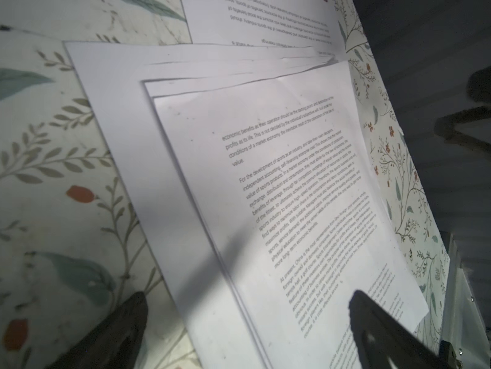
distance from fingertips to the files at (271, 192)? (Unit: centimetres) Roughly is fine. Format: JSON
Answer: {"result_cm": 8}
